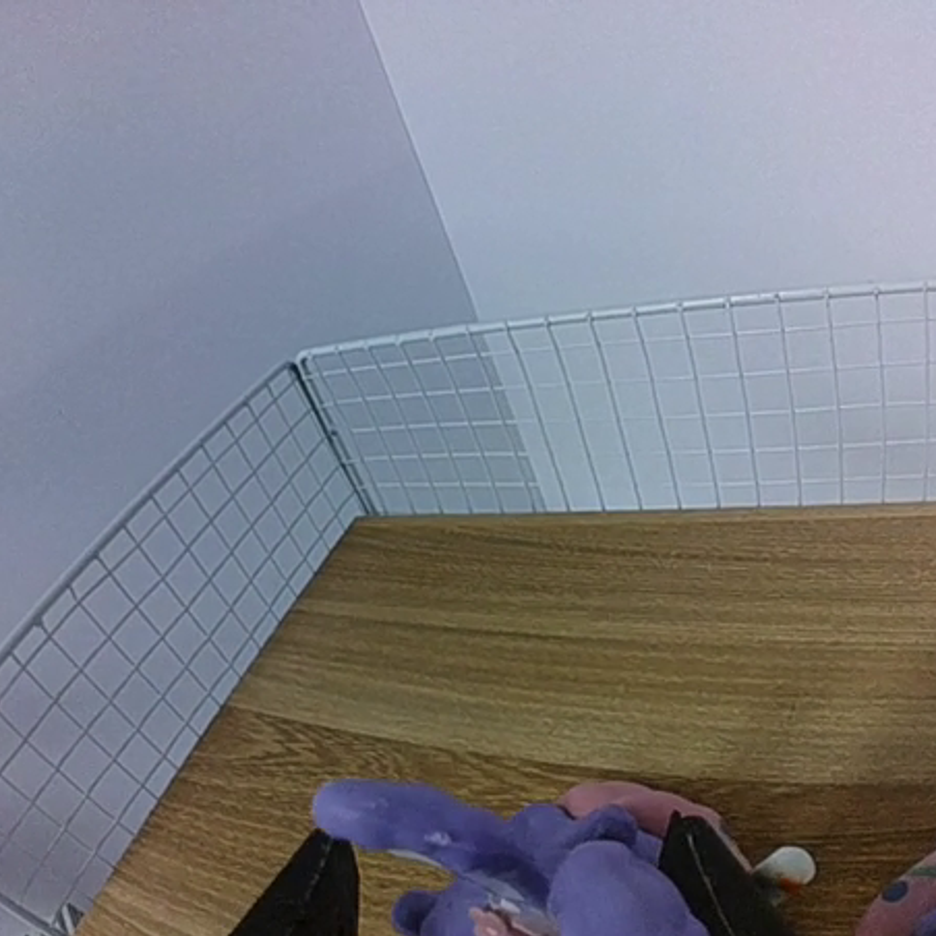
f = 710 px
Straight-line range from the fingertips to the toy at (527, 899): 1 centimetre.
